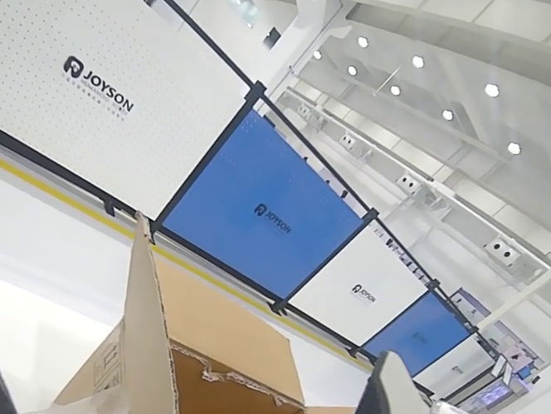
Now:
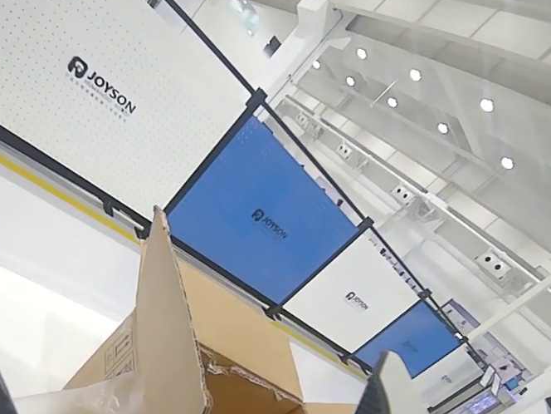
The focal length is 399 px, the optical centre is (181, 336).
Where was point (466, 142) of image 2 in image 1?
[472, 128]
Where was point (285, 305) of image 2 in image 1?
[291, 300]
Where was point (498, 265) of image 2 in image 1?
[507, 252]
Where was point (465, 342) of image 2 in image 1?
[475, 331]
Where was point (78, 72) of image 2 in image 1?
[74, 72]
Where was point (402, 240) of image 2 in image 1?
[409, 230]
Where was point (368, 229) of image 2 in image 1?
[373, 220]
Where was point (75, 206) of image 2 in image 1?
[75, 207]
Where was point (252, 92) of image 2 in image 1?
[251, 86]
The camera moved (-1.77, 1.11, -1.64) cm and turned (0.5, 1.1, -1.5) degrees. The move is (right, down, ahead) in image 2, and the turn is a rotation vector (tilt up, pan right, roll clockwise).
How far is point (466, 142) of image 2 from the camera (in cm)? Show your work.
Same point in image 1: (472, 128)
Lens distortion: too large to triangulate
Depth ≈ 685.6 cm
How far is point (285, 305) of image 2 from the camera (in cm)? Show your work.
Same point in image 1: (291, 300)
Lens distortion: small
Corrected for the turn = (291, 300) rotated by (-0.5, -1.1, 1.5) degrees = (284, 306)
Disparity in x = 284 - 285 = -1 px, too small to triangulate
Depth ≈ 362.7 cm
